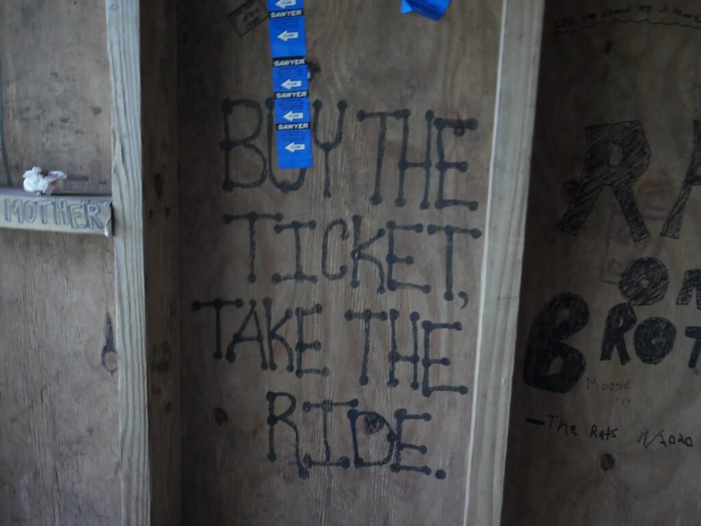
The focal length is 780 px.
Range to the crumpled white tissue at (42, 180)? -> 87.5 centimeters
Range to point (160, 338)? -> 89.4 centimeters
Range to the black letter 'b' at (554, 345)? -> 93.5 centimeters
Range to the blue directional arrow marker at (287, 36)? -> 89.8 centimeters
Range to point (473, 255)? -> 91.0 centimeters
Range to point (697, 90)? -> 89.8 centimeters
